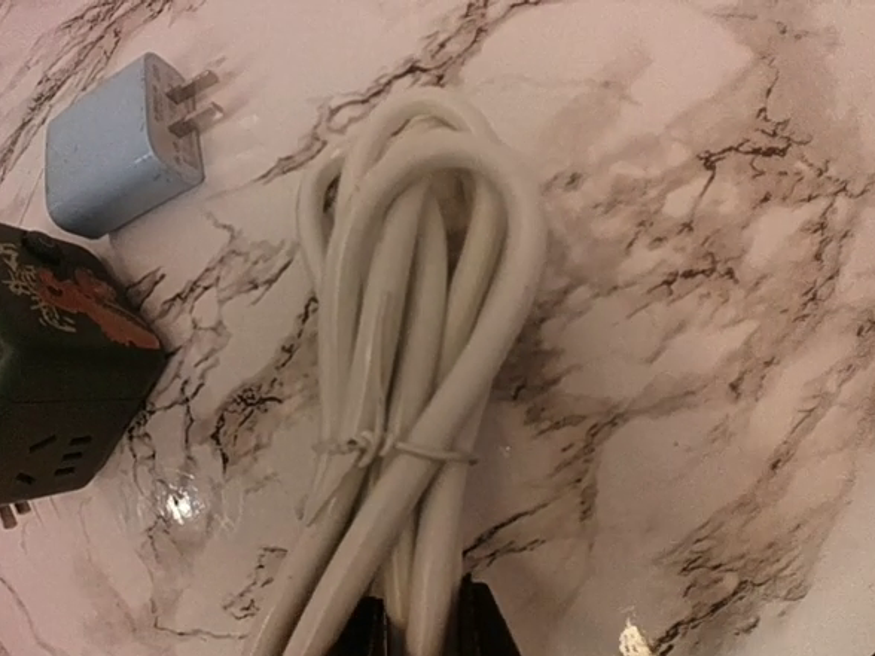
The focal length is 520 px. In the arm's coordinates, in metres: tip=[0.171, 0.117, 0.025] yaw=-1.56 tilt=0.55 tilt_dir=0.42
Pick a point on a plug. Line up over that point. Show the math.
Plug: pixel (124, 149)
Where the gripper would land: (410, 613)
Offset right in the image ~ -0.074 m
Offset up in the image ~ 0.106 m
Image right, in the arm's axes = (cos(yaw), sin(yaw)) = (cos(-1.56), sin(-1.56)) = (0.011, -1.000)
Image up, in the arm's axes = (-sin(yaw), cos(yaw)) = (1.000, 0.011)
Move = offset right * image right + offset up * image up = -0.074 * (0.011, -1.000) + 0.106 * (1.000, 0.011) = (0.105, 0.075) m
Goal = tip + move = (0.171, 0.117) + (0.105, 0.075) = (0.276, 0.192) m
Distance to move = sqrt(0.105**2 + 0.075**2) = 0.129 m
Lined up before the move (within 0.02 m)? 0.129 >= 0.02, so no
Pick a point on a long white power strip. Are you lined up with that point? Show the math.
Long white power strip: pixel (418, 328)
Where the gripper would land: (410, 613)
Offset right in the image ~ 0.005 m
Offset up in the image ~ 0.055 m
Image right, in the arm's axes = (cos(yaw), sin(yaw)) = (cos(-1.56), sin(-1.56)) = (0.011, -1.000)
Image up, in the arm's axes = (-sin(yaw), cos(yaw)) = (1.000, 0.011)
Move = offset right * image right + offset up * image up = 0.005 * (0.011, -1.000) + 0.055 * (1.000, 0.011) = (0.055, -0.004) m
Goal = tip + move = (0.171, 0.117) + (0.055, -0.004) = (0.226, 0.113) m
Distance to move = sqrt(0.055**2 + (-0.004)**2) = 0.055 m
Lined up (within 0.02 m)? 0.055 >= 0.02, so no
